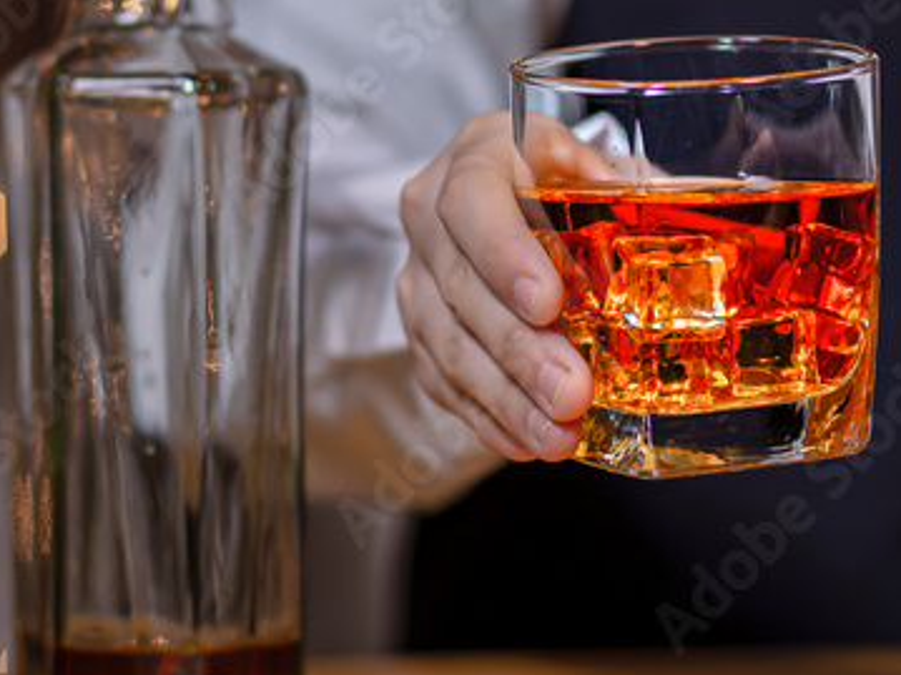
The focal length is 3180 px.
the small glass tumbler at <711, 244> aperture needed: 9 cm.
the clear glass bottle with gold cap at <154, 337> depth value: 74 cm.
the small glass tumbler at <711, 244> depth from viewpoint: 66 cm.
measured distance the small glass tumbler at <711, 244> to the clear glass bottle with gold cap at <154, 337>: 15 cm.
